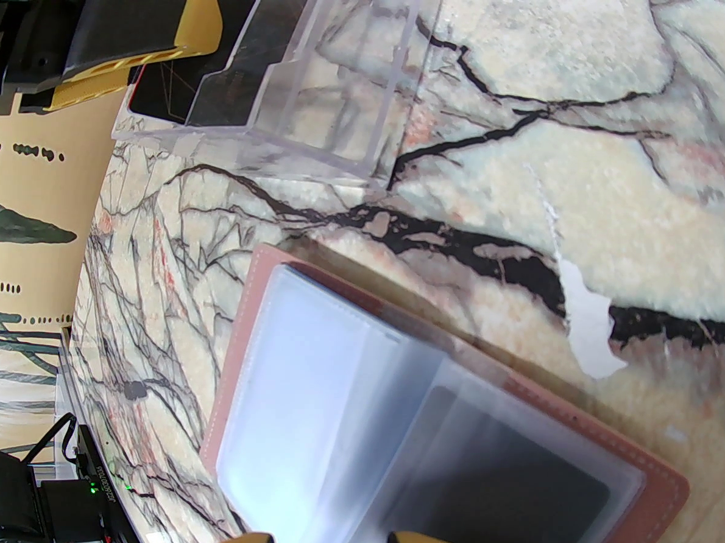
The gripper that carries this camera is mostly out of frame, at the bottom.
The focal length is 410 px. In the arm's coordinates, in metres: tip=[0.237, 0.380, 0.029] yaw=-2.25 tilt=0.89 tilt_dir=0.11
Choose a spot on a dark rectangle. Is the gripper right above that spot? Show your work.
Dark rectangle: at (512, 499)
Going straight down, the gripper lands at: (387, 498)
Gap right in the picture ≈ 0.036 m
Gap up in the picture ≈ 0.005 m
Picture right, in the arm's axes = (cos(yaw), sin(yaw)) = (cos(-2.25), sin(-2.25)) = (-0.628, -0.778)
Picture up, in the arm's axes = (-sin(yaw), cos(yaw)) = (0.778, -0.628)
Move = gap right * picture right + gap up * picture up = 0.036 * (-0.628, -0.778) + 0.005 * (0.778, -0.628) = (-0.019, -0.031) m
Target = tip + move = (0.237, 0.380) + (-0.019, -0.031) = (0.218, 0.349) m
Distance to move = sqrt((-0.019)^2 + (-0.031)^2) = 0.036 m
Lined up (within 0.02 m)? 0.036 >= 0.02, so no
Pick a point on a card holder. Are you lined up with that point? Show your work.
Card holder: at (592, 426)
Going straight down, the gripper lands at: (387, 498)
Gap right in the picture ≈ 0.053 m
Gap up in the picture ≈ 0.022 m
Picture right, in the arm's axes = (cos(yaw), sin(yaw)) = (cos(-2.25), sin(-2.25)) = (-0.628, -0.778)
Picture up, in the arm's axes = (-sin(yaw), cos(yaw)) = (0.778, -0.628)
Move = gap right * picture right + gap up * picture up = 0.053 * (-0.628, -0.778) + 0.022 * (0.778, -0.628) = (-0.016, -0.055) m
Target = tip + move = (0.237, 0.380) + (-0.016, -0.055) = (0.221, 0.325) m
Distance to move = sqrt((-0.016)^2 + (-0.055)^2) = 0.057 m
Lined up (within 0.02 m)? 0.057 >= 0.02, so no
